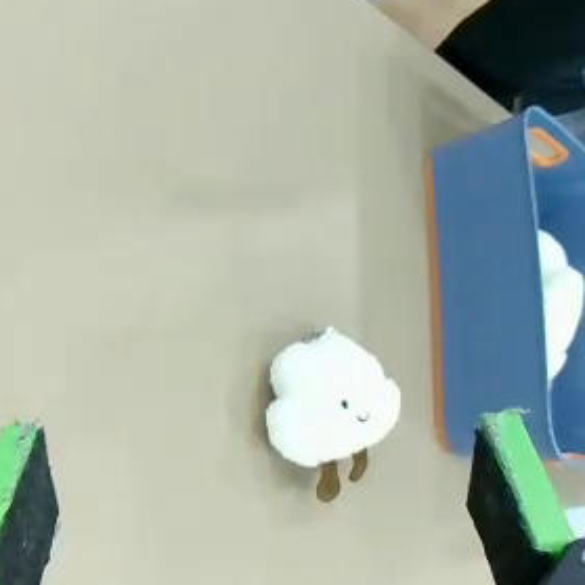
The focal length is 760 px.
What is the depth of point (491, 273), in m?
0.541
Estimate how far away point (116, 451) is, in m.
0.344
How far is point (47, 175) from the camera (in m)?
0.347
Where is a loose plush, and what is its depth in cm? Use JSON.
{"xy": [332, 391], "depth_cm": 41.3}
